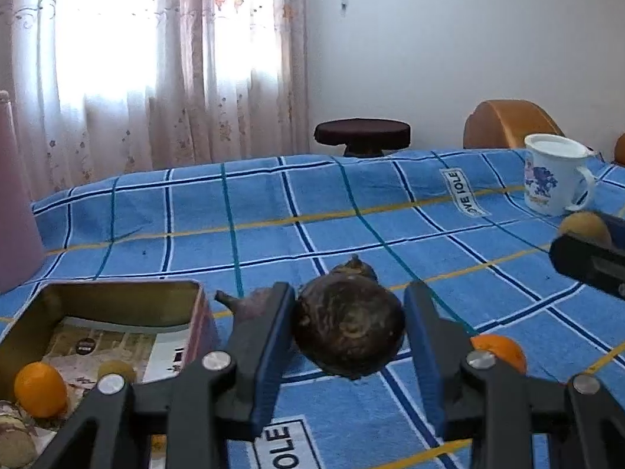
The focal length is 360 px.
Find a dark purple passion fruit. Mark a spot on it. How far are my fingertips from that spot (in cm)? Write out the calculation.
Where the fingertips would meet: pixel (347, 294), depth ≈ 13.1 cm
Dark purple passion fruit: pixel (349, 332), depth ≈ 10.6 cm
Ahead = object depth − fingertip depth = 10.6 − 13.1 = -2.5 cm
Right of the fingertips ≈ 0.1 cm
Down from the fingertips ≈ 0.6 cm
Total distance = √(ahead² + right² + down²) = √((-2.5)² + 0.1² + 0.6²) = 2.6 cm
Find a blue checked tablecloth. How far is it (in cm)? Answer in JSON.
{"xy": [372, 211], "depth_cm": 45.8}
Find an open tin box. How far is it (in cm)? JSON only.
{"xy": [65, 299], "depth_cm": 21.9}
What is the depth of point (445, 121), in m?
2.504
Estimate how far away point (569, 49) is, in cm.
209.9
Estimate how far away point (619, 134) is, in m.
2.179
